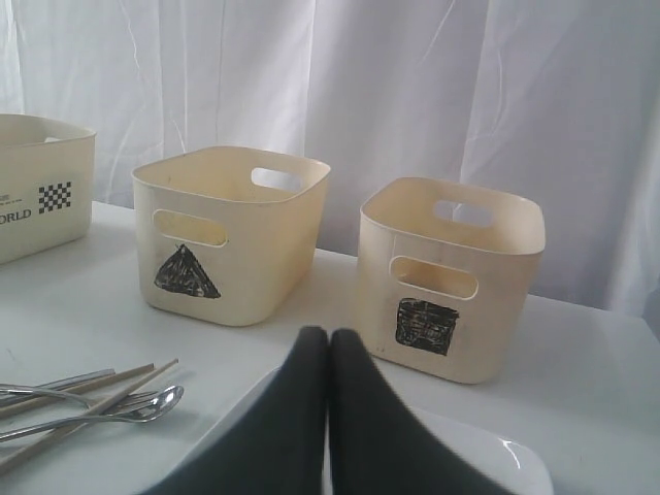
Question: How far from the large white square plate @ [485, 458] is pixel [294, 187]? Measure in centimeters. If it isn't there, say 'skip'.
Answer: Around 41.8 cm.

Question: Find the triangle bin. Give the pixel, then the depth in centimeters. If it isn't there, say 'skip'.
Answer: [228, 228], 49.2 cm

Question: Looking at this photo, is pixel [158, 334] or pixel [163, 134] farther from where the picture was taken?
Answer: I'd go with pixel [163, 134].

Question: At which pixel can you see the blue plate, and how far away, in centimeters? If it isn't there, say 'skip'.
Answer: skip

